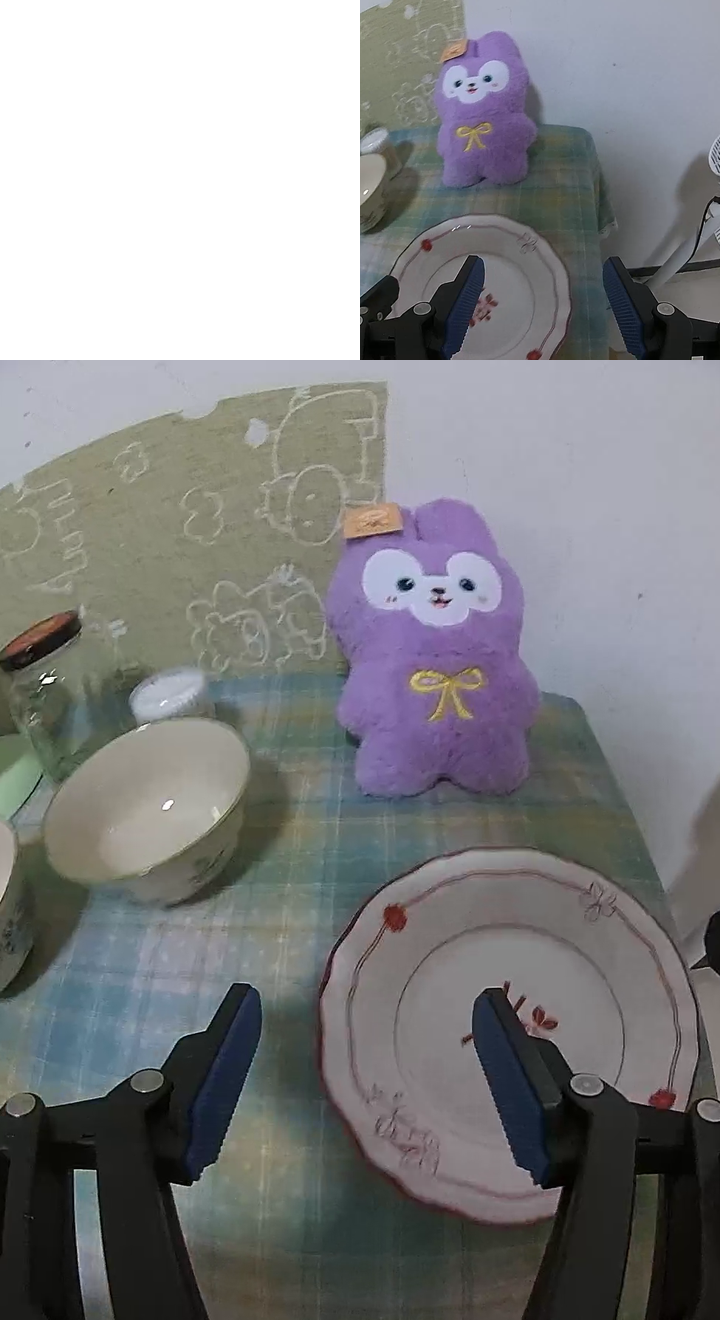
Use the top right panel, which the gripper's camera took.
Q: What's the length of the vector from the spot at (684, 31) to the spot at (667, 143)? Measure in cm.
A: 23 centimeters
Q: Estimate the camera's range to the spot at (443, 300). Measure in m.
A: 0.08 meters
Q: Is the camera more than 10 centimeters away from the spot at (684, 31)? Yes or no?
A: yes
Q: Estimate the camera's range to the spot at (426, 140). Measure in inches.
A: 16 inches
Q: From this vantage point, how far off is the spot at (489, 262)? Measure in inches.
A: 9 inches
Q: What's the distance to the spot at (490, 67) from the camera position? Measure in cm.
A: 29 centimeters
